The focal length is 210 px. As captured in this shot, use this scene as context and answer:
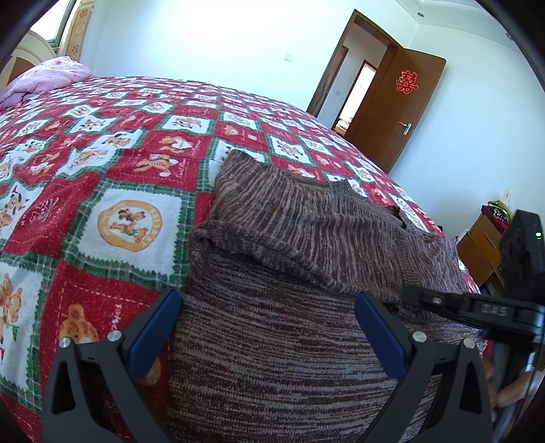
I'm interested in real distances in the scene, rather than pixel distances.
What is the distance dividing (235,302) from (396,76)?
9.470ft

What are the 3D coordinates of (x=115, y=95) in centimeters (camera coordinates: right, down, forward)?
(-43.0, -38.8, 37.7)

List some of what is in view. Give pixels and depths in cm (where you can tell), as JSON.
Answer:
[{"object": "pink quilt", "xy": [47, 77]}, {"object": "sweater", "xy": [290, 306], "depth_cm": 12.1}, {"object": "bed", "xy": [112, 164], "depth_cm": 16.4}]

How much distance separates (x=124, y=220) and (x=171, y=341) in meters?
0.092

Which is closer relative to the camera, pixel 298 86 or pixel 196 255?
pixel 196 255

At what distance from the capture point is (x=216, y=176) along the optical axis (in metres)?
0.199

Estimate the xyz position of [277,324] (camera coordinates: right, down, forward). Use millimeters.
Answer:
(6, 52, 109)

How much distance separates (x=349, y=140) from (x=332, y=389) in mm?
2969

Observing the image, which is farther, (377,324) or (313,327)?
(313,327)

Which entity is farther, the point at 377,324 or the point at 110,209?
the point at 110,209

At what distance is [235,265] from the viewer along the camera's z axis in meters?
0.126

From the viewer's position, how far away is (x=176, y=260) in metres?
0.119

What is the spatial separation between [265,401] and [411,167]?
7.785 ft

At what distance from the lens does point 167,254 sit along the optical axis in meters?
0.120

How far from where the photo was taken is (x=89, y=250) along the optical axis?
94 mm

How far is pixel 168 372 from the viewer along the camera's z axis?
0.070 metres

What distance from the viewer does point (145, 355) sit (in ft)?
0.197

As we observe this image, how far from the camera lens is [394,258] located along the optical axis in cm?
19.8
